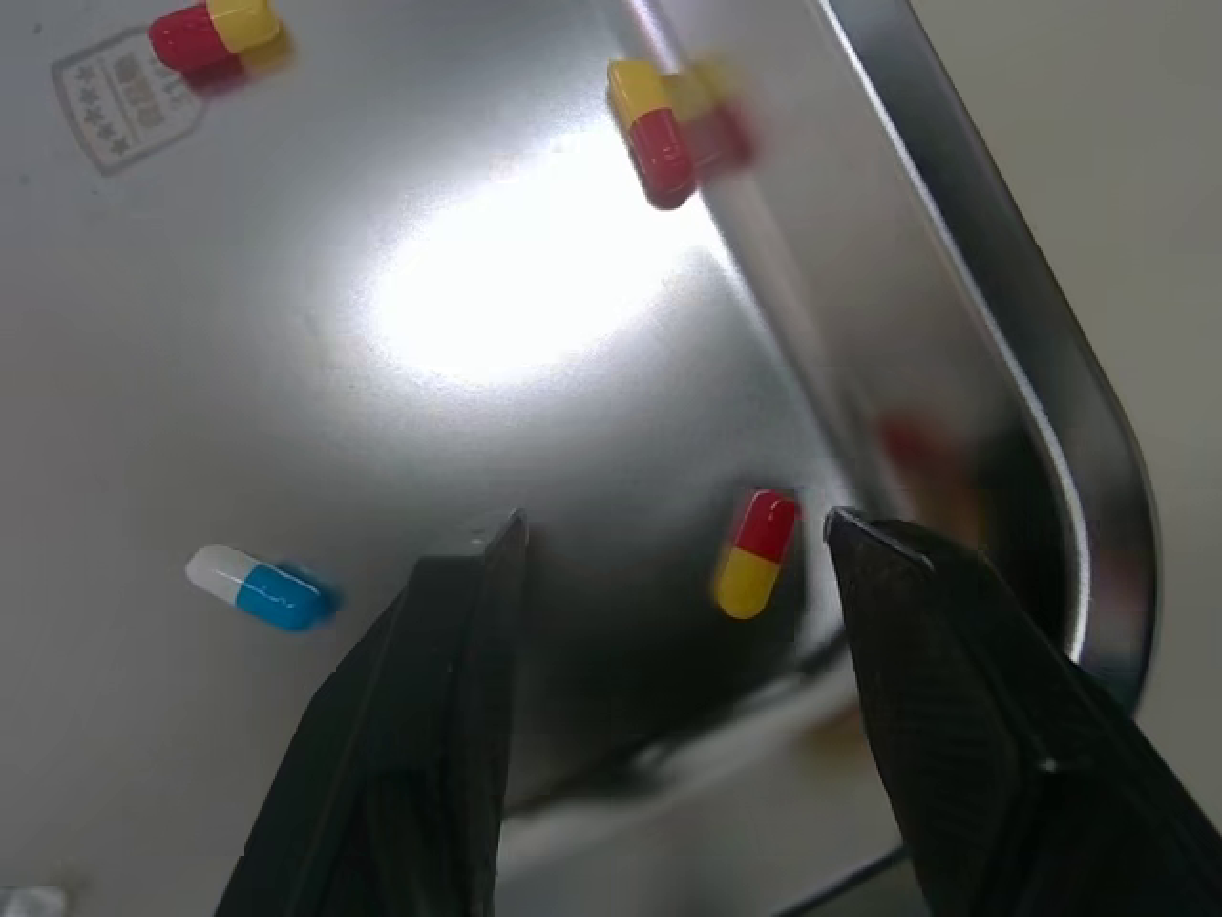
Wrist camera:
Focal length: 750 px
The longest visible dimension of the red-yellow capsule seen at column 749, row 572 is 2.0 centimetres.
